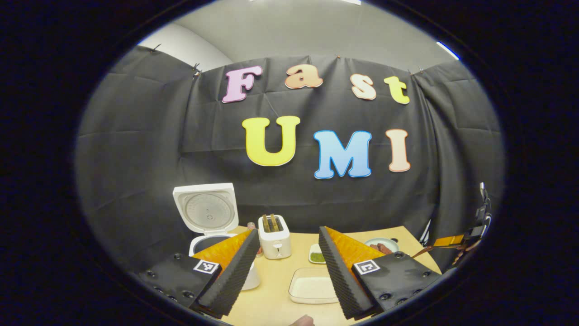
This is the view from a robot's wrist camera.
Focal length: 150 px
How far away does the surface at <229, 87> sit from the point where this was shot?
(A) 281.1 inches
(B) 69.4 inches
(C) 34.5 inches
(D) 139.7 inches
(C) 34.5 inches
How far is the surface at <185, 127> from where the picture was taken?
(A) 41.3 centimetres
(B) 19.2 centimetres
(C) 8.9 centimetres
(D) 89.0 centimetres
(D) 89.0 centimetres
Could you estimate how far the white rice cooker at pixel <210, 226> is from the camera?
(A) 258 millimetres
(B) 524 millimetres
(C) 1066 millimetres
(B) 524 millimetres
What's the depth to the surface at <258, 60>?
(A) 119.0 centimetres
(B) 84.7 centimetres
(B) 84.7 centimetres
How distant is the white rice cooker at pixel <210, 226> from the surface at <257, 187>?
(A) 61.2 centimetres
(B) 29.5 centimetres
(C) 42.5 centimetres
(C) 42.5 centimetres
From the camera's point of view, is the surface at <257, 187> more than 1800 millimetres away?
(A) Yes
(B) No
(B) No
